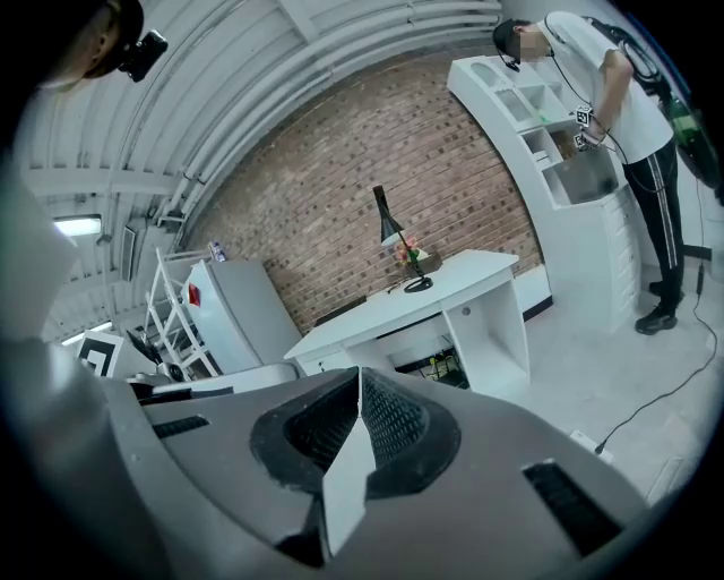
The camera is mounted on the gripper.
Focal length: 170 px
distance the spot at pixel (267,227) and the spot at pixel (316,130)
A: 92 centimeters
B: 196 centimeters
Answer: A
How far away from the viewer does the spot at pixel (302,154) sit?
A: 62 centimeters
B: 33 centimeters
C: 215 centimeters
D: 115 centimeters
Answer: D
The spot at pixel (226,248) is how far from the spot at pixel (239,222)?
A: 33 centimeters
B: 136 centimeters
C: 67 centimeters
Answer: A
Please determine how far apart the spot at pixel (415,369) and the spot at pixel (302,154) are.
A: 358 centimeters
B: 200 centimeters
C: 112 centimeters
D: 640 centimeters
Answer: B
